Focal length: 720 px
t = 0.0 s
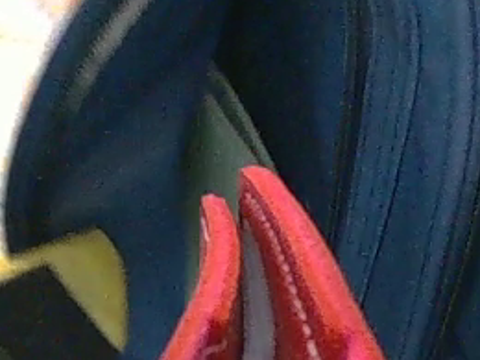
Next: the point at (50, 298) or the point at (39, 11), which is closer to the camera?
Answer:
the point at (50, 298)
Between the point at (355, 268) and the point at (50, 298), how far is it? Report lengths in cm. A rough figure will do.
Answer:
roughly 9 centimeters
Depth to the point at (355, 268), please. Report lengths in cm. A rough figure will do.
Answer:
roughly 22 centimeters
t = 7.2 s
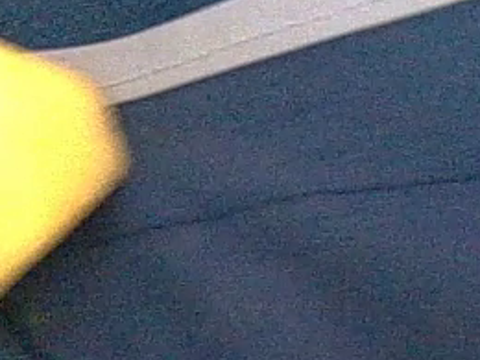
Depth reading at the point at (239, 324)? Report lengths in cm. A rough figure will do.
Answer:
roughly 10 centimeters
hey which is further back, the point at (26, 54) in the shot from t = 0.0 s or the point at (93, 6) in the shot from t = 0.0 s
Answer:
the point at (26, 54) in the shot from t = 0.0 s
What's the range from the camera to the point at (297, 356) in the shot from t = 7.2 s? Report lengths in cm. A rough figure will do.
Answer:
roughly 10 centimeters
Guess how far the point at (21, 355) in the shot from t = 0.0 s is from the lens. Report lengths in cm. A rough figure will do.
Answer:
roughly 19 centimeters
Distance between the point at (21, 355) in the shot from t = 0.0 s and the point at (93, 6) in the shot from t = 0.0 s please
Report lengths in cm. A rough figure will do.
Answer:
roughly 10 centimeters
